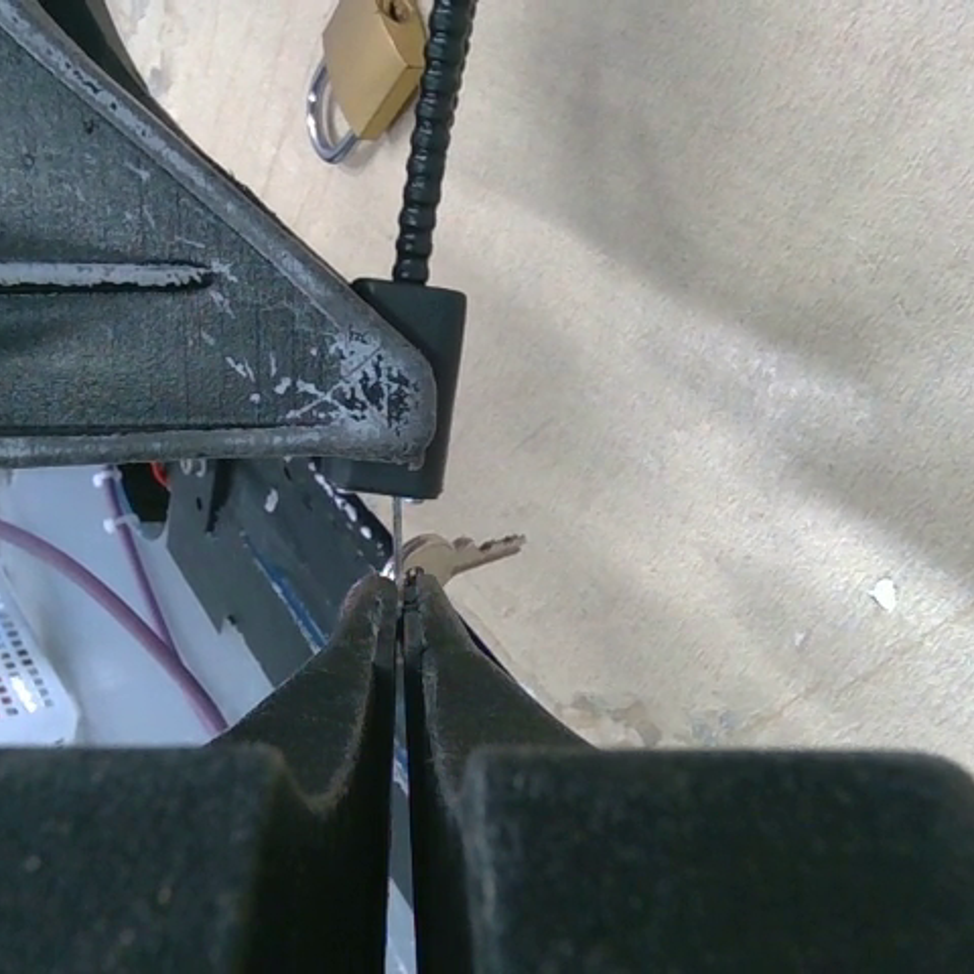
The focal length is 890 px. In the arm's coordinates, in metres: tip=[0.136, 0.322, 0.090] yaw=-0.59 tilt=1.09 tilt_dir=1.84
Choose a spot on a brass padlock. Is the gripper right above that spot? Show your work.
Brass padlock: pixel (372, 39)
Where the gripper would land: (703, 513)
Gap right in the picture ≈ -0.107 m
Gap up in the picture ≈ 0.111 m
Picture right, in the arm's axes = (cos(yaw), sin(yaw)) = (cos(-0.59), sin(-0.59)) = (0.831, -0.556)
Picture up, in the arm's axes = (-sin(yaw), cos(yaw)) = (0.556, 0.831)
Move = gap right × picture right + gap up × picture up = -0.107 × (0.831, -0.556) + 0.111 × (0.556, 0.831) = (-0.027, 0.152) m
New position = tip + move = (0.136, 0.322) + (-0.027, 0.152) = (0.109, 0.474) m
Distance to move = √((-0.027)² + 0.152²) = 0.154 m
Lined up (within 0.02 m)? 0.154 ≥ 0.02, so no
